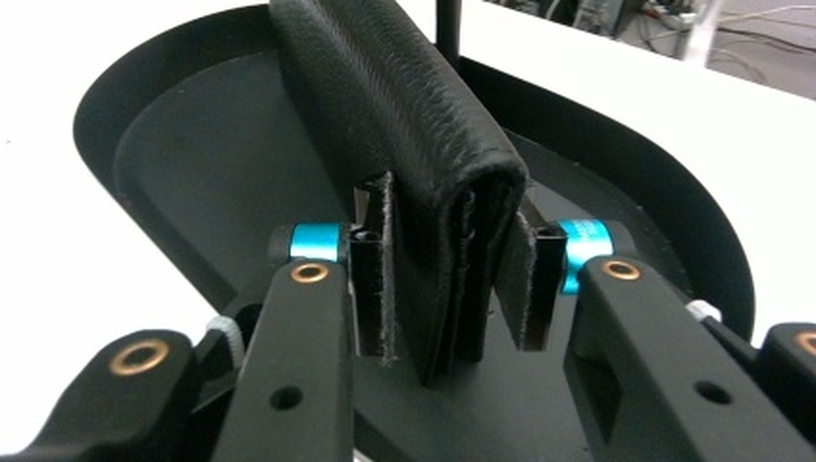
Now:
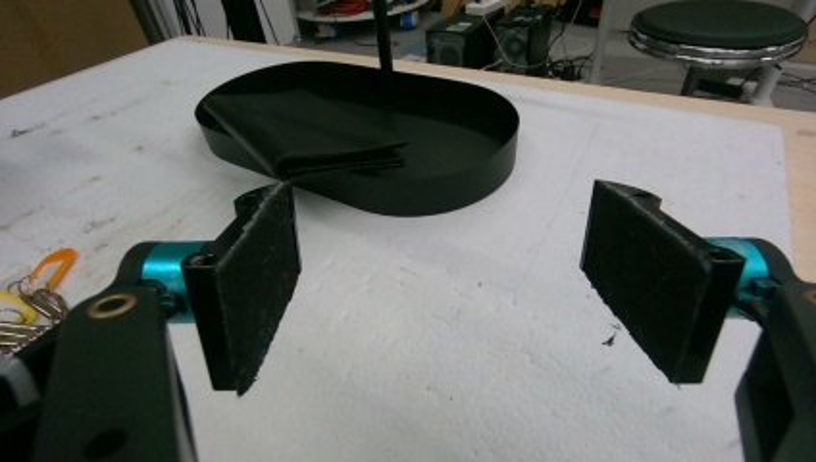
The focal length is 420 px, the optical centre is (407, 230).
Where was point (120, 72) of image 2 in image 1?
out of view
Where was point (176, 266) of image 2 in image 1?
on the gripper
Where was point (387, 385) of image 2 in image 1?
out of view
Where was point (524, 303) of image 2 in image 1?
out of view
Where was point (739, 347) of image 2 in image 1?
out of view
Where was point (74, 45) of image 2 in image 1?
out of view
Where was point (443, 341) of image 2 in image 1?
out of view
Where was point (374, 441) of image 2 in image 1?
out of view
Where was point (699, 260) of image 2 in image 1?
on the gripper
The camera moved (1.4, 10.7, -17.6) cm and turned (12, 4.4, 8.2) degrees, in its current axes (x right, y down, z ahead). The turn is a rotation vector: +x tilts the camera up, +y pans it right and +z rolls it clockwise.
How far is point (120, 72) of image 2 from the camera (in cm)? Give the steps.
In image 1: out of view, so can't triangulate
Depth ≈ 57.2 cm
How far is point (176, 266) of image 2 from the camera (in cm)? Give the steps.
In image 1: it moves with the camera, so can't triangulate
Depth ≈ 7.9 cm
